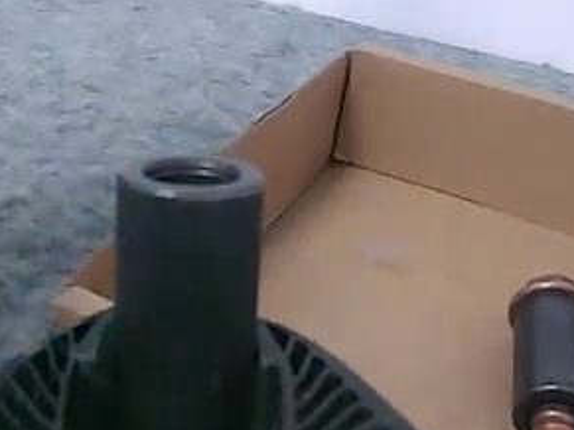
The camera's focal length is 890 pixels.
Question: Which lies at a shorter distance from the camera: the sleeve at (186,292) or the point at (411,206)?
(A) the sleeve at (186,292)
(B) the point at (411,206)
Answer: (A)

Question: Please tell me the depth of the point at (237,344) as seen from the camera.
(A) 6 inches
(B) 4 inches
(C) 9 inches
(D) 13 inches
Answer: (B)

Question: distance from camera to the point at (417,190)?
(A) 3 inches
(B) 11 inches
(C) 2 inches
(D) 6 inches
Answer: (B)

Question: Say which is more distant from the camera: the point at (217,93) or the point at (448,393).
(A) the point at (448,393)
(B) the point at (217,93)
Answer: (B)

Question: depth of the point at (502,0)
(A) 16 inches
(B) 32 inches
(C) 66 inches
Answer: (A)

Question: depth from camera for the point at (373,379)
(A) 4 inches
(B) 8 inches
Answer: (B)

